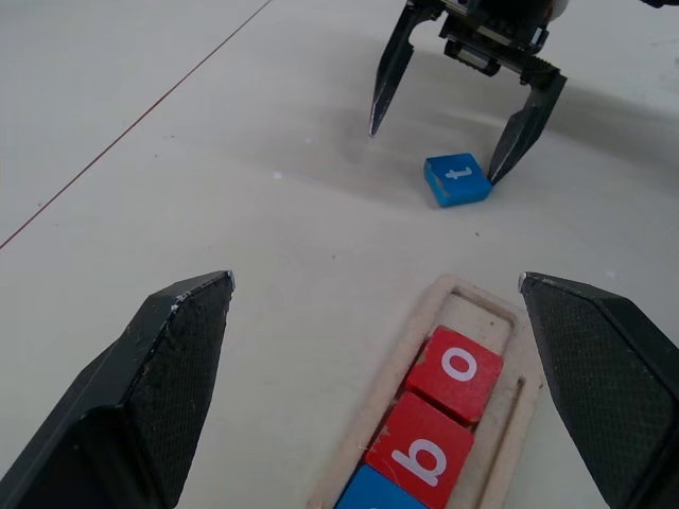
Input: Estimate the distance from the camera to pixel [503, 44]. In m, please.
Output: 0.221 metres or so.
Input: Are the camera and pixel [300, 431] less than 0.3 metres apart?
Output: Yes
Input: Which has the larger depth value, pixel [140, 476] or pixel [348, 395]?
Output: I'd go with pixel [348, 395].
Input: Checking: how far is pixel [608, 385] from my camera right now? In m, please.
Output: Depth: 0.070 metres.
Input: I wonder if pixel [264, 20] is further away from the camera than pixel [285, 260].
Output: Yes
